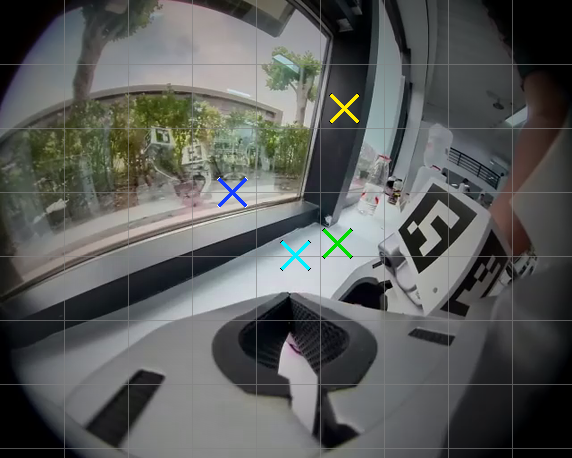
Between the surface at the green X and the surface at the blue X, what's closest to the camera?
the surface at the blue X
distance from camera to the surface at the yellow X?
26.9 cm
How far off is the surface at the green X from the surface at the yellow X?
36.3 cm
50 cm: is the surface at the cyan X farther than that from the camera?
no
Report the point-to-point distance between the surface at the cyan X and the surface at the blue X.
19.2 cm
